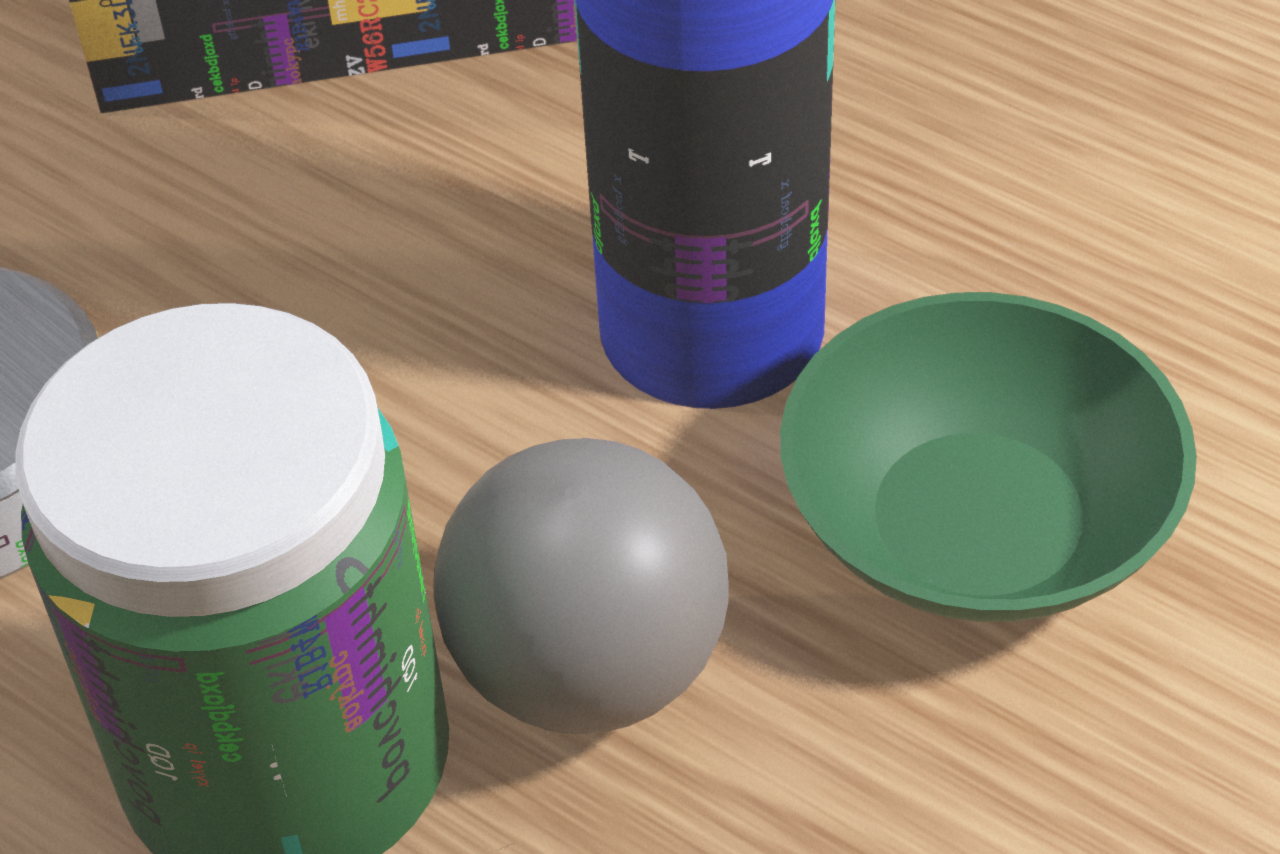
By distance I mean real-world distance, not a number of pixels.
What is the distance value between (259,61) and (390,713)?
262mm

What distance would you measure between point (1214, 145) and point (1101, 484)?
136 millimetres

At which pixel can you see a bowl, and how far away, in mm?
[987, 455], 604 mm

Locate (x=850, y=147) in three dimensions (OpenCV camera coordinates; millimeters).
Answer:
(60, -79, 683)

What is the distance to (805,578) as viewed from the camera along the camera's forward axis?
586 mm

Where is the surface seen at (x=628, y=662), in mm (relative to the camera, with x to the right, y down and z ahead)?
(-2, 51, 518)

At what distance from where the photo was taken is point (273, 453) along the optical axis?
1.520 feet

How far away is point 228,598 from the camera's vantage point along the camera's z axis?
17.81 inches

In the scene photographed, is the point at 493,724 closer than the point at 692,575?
No

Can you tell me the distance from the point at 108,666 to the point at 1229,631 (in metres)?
0.263

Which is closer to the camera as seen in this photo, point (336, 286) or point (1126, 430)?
point (1126, 430)

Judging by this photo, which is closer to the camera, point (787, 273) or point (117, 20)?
point (787, 273)

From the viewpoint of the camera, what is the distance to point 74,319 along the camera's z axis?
603mm

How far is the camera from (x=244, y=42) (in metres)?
0.693

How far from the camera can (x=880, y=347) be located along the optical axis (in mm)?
602

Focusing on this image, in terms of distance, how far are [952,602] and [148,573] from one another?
188mm

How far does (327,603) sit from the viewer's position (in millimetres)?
464

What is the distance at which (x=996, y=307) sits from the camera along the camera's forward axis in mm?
602
